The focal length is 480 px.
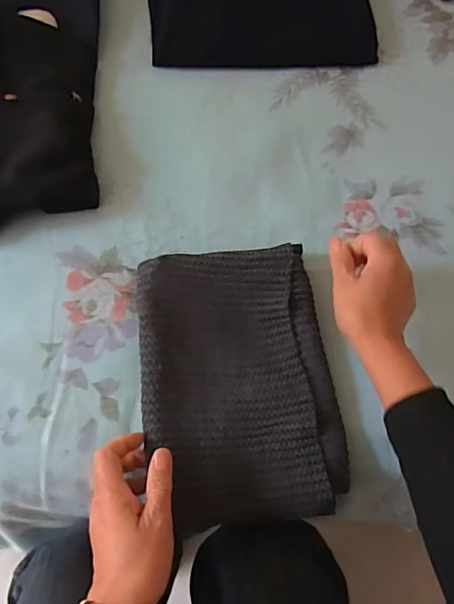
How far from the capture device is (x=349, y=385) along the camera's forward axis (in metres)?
0.465

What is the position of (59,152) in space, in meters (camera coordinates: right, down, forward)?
(-0.188, -0.167, 0.555)

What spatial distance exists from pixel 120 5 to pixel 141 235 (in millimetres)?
363

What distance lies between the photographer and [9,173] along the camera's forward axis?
1.755ft

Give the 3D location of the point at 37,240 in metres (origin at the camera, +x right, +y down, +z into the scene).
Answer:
(-0.206, -0.066, 0.532)

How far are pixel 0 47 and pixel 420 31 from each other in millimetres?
562

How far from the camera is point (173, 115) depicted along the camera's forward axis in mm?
621

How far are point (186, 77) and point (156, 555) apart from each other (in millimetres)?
574

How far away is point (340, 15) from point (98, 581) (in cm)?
71.5

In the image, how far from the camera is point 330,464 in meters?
0.426

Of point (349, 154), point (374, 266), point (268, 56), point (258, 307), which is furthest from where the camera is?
point (268, 56)

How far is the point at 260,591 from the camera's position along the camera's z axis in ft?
1.384

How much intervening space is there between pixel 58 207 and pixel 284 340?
0.961 feet

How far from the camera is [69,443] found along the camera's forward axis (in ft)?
1.449

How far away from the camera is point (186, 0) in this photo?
25.56 inches

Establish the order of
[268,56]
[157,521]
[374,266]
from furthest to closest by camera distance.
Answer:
[268,56]
[374,266]
[157,521]

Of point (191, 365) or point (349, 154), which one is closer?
point (191, 365)

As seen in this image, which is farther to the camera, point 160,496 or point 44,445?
point 44,445

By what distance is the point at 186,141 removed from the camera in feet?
1.982

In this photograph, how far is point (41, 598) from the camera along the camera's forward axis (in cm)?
37.8

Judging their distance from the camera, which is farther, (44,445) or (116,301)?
(116,301)

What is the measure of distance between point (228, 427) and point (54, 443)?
16.2 centimetres

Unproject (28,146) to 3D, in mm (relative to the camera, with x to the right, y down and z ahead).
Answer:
(-220, -171, 548)
